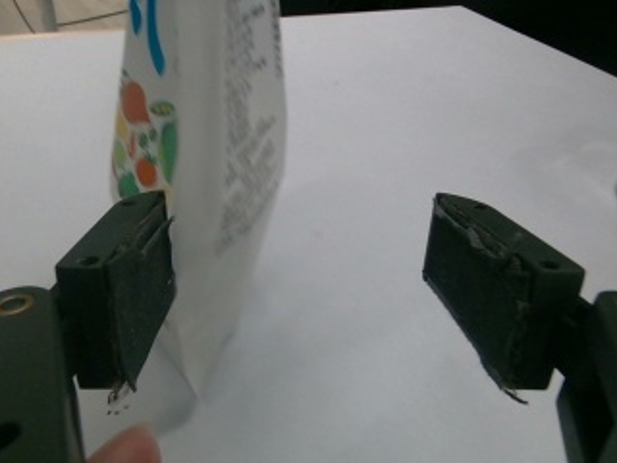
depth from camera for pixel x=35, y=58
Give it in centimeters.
Its depth is about 26.7 cm.
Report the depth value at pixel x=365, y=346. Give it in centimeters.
17.1 cm from the camera.
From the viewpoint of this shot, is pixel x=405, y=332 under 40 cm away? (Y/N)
Y
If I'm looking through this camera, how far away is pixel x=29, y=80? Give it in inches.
Maybe 9.7 in.
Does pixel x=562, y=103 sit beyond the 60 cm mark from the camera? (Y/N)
N
